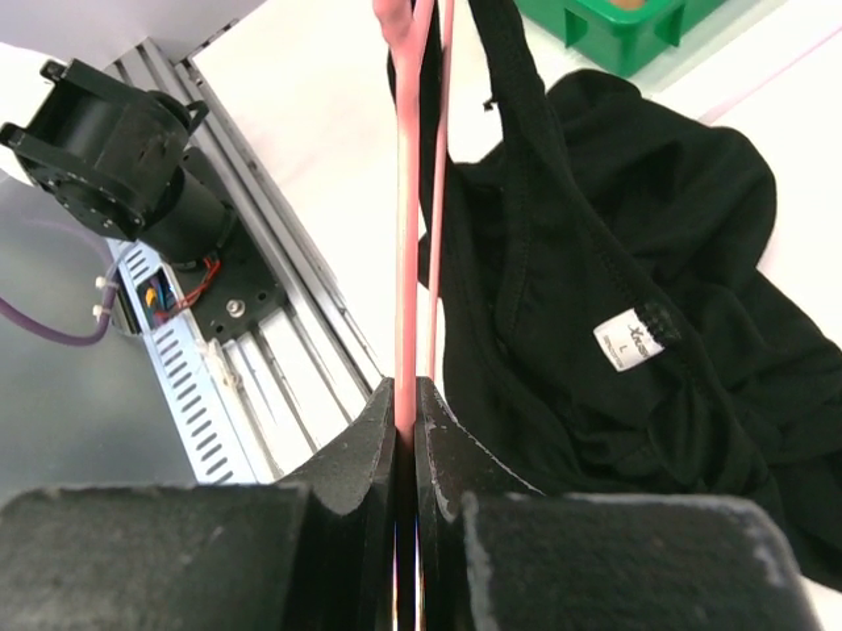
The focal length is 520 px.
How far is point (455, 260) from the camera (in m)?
0.30
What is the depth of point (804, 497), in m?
0.22
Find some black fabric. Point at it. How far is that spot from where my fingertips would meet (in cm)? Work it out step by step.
Where the fingertips would meet: at (408, 390), depth: about 14.9 cm
Black fabric: at (609, 207), depth: about 29.6 cm
Forward = object depth - fingertip depth = 29.6 - 14.9 = 14.7 cm
Right of the fingertips: about 11.3 cm
Down from the fingertips: about -8.5 cm
Total distance = sqrt(forward^2 + right^2 + down^2) = sqrt(14.7^2 + 11.3^2 + (-8.5)^2) = 20.4 cm
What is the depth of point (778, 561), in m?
0.03
